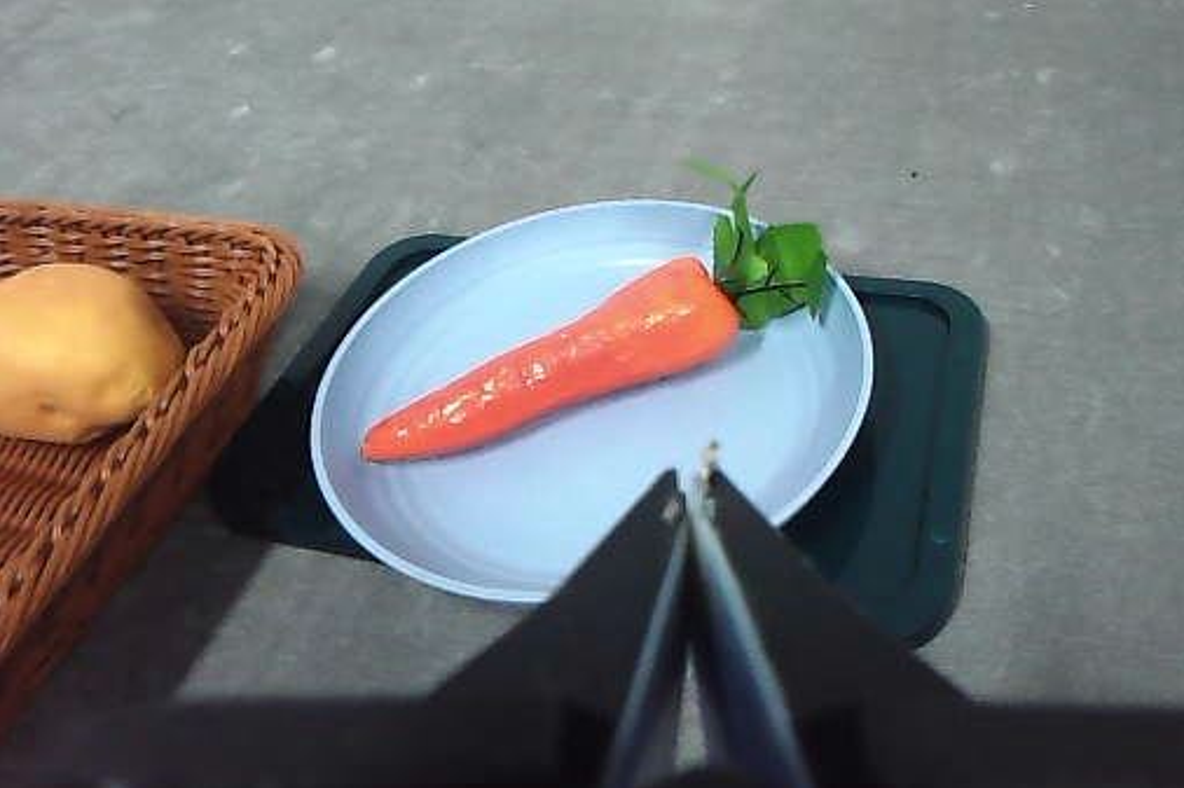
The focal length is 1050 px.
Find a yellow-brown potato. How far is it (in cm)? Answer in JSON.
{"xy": [59, 349], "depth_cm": 35.6}
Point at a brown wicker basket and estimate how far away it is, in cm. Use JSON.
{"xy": [17, 602], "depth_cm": 28.1}
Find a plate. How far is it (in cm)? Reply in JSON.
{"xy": [508, 520], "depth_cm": 35.4}
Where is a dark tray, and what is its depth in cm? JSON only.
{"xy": [918, 508], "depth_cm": 34.4}
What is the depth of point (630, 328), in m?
0.373
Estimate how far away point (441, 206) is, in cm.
51.0
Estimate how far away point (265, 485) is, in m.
0.376
